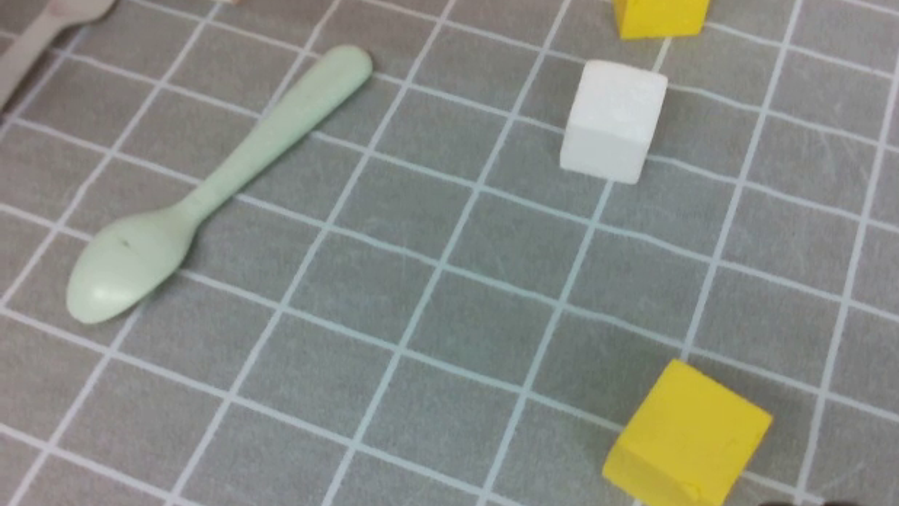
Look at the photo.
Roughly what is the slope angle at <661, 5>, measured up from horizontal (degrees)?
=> 89
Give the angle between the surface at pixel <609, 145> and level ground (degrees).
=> 85
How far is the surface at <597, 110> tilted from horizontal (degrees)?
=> 6
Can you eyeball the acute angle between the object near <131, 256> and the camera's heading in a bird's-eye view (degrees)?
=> 41
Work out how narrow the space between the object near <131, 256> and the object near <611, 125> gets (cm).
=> 8.6
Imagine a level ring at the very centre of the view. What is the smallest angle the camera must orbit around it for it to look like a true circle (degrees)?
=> 32
